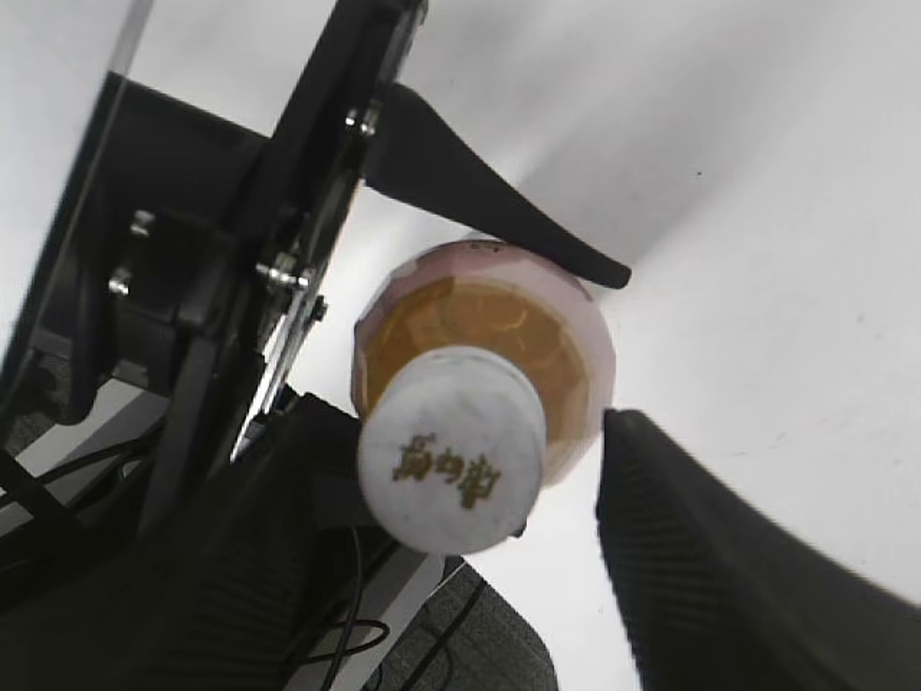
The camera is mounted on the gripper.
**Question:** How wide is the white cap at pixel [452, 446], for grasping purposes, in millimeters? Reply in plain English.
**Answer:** To grasp the white cap at pixel [452, 446], the gripper must open about 29 millimeters.

